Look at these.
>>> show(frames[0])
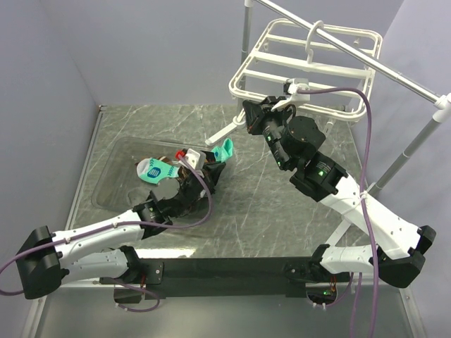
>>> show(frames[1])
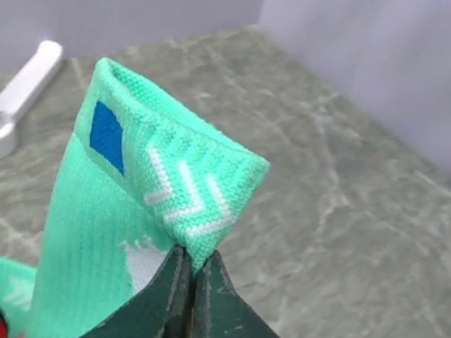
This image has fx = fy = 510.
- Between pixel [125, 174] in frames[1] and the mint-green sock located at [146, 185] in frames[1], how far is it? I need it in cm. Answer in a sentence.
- The 3D distance between the mint-green sock located at [146, 185] in frames[1] and pixel [125, 174] in frames[1] comes to 1.2 cm.
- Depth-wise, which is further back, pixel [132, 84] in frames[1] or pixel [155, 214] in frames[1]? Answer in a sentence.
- Ranking pixel [132, 84] in frames[1] and pixel [155, 214] in frames[1] by depth, the farther comes out as pixel [132, 84] in frames[1].
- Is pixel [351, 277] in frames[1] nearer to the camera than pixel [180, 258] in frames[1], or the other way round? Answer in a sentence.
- Depth-wise, of pixel [180, 258] in frames[1] and pixel [351, 277] in frames[1], the nearer is pixel [180, 258] in frames[1].
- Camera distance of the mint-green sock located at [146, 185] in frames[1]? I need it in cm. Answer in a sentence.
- Measured from the camera, the mint-green sock located at [146, 185] in frames[1] is 13.9 cm away.
